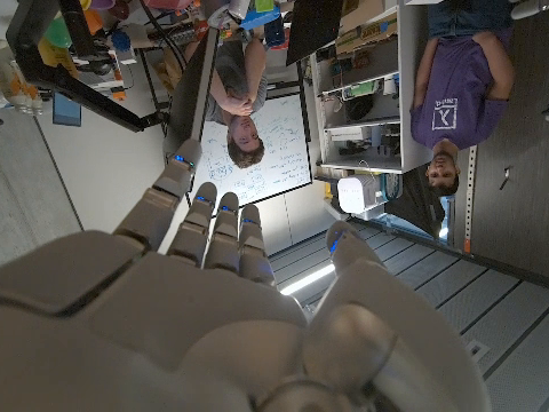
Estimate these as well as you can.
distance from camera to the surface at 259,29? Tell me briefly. Around 1.14 meters.
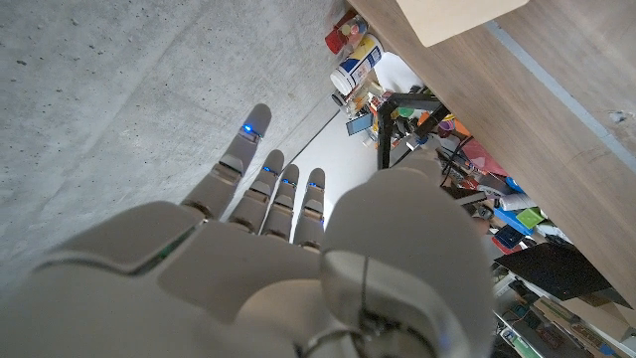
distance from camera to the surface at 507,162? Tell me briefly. Around 0.54 meters.
